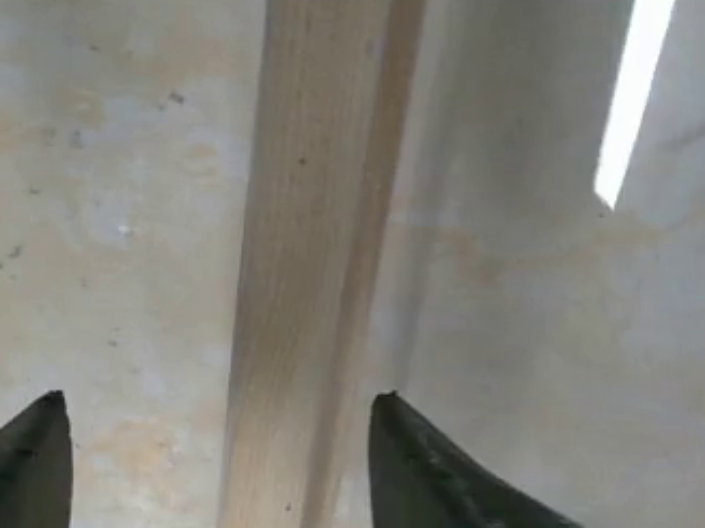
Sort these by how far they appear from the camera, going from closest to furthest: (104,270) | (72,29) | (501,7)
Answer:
(501,7) → (72,29) → (104,270)

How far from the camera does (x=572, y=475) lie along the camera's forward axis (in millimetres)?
213

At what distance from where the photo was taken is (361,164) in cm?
18.5

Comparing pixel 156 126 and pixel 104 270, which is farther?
pixel 104 270

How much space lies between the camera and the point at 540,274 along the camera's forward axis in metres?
0.19

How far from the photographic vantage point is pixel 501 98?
180 millimetres

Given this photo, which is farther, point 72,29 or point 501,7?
point 72,29

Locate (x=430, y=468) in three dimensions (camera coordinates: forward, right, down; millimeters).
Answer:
(110, 9, 24)

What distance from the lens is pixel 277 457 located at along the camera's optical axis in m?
0.22

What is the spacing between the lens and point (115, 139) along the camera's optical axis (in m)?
0.20

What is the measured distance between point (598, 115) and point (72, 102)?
11.1 cm

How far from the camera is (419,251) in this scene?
0.20 m

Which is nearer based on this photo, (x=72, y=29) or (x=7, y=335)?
(x=72, y=29)

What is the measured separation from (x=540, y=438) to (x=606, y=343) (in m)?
0.03

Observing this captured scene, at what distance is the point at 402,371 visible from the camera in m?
0.21

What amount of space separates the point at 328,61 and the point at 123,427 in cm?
11.9

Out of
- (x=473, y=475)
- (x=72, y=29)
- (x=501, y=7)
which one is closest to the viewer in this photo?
(x=473, y=475)

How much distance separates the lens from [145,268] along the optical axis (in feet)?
0.72

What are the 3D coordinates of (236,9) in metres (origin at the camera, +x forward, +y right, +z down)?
(0.185, -0.024, -0.051)

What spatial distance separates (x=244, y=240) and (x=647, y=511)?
10.7 cm

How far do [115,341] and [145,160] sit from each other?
2.03 inches

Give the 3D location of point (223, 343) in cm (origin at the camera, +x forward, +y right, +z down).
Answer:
(22.2, -3.2, 1.9)

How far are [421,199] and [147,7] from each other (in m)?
0.07
